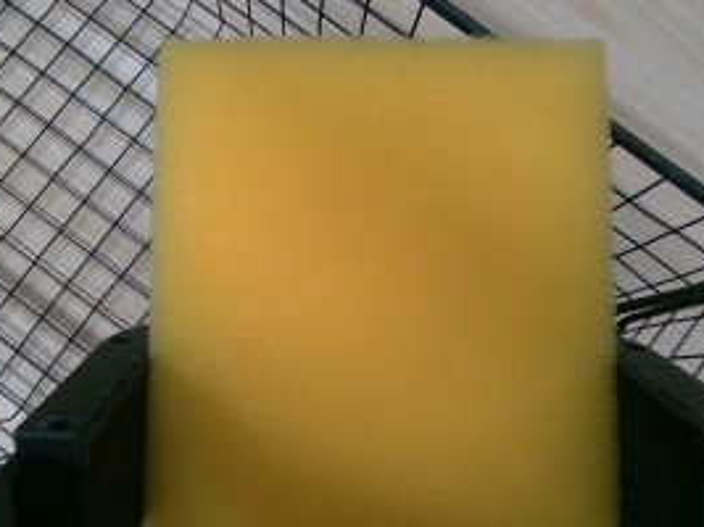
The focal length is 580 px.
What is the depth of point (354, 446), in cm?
7.7
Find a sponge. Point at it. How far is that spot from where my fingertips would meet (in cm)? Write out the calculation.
Where the fingertips would meet: at (355, 349), depth ~ 11.2 cm
Sponge: at (383, 343), depth ~ 7.8 cm
Forward = object depth - fingertip depth = 7.8 - 11.2 = -3.4 cm
Right of the fingertips ~ 0.1 cm
Down from the fingertips ~ -0.3 cm
Distance = sqrt(forward**2 + right**2 + down**2) = sqrt((-3.4)**2 + 0.1**2 + (-0.3)**2) = 3.4 cm
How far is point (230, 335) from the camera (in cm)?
7.9
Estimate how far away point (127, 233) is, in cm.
18.7
